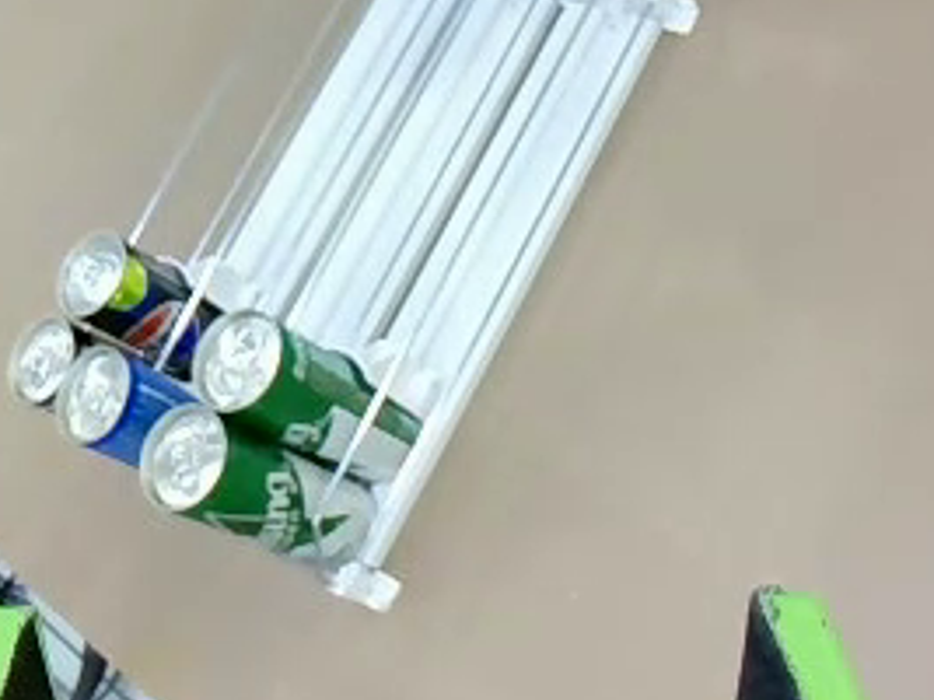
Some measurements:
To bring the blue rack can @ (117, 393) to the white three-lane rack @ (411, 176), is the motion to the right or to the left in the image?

right

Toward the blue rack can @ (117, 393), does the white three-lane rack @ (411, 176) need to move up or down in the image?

down

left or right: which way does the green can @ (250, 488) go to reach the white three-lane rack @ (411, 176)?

right

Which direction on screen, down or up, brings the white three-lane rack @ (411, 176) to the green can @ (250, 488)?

down

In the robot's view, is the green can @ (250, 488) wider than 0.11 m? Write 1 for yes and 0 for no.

0

